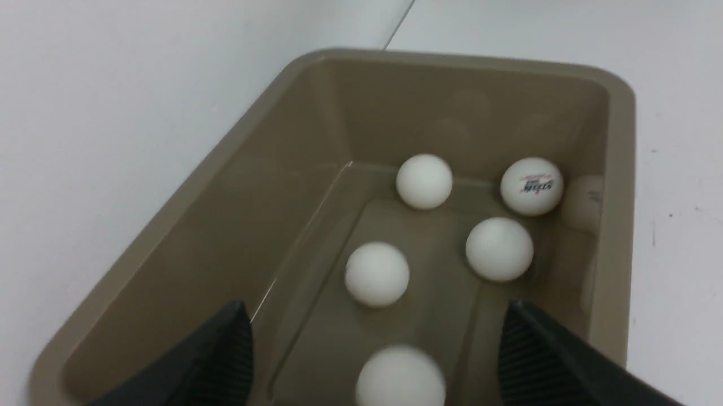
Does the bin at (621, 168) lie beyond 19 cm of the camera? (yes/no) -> Yes
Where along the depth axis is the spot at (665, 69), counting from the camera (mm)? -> ~499 mm
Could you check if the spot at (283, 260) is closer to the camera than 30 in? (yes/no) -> Yes
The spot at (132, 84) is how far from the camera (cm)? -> ~22.4 cm
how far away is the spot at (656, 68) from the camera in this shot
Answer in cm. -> ~50.1 cm
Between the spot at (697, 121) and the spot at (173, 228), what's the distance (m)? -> ~0.426 m
